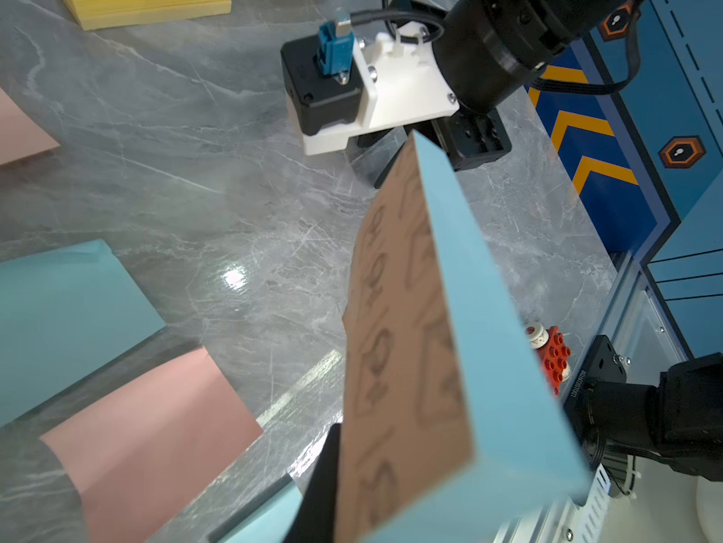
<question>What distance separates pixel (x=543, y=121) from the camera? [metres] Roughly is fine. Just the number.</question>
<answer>0.54</answer>
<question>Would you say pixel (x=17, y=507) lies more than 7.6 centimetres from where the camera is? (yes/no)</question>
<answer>Yes</answer>
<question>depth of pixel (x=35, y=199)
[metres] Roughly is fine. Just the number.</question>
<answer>0.16</answer>
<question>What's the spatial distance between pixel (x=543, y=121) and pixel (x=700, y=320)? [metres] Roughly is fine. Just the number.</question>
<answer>0.42</answer>
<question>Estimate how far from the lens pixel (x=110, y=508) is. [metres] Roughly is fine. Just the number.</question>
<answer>0.15</answer>
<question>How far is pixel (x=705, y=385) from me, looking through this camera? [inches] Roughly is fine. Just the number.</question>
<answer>11</answer>
